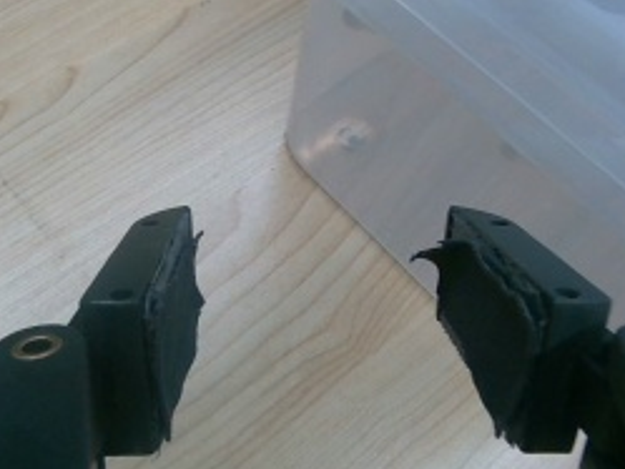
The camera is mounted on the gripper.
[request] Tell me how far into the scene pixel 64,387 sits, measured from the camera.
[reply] Somewhere near 2.5 in.
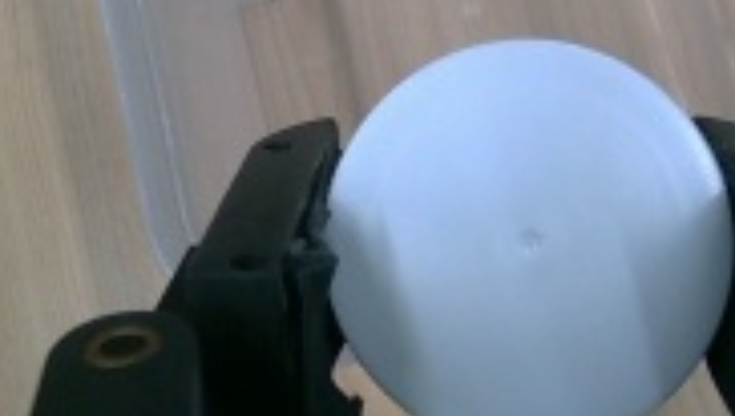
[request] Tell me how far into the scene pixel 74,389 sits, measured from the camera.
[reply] Somewhere near 2.6 in.
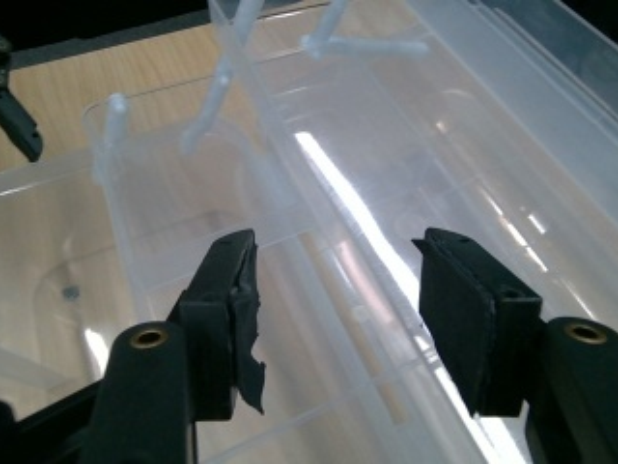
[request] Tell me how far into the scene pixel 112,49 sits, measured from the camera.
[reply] Somewhere near 18.2 in.
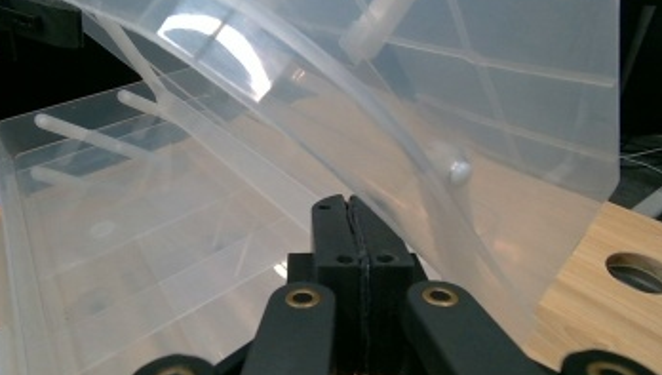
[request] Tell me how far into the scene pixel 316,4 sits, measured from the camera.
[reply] Somewhere near 3.6 in.
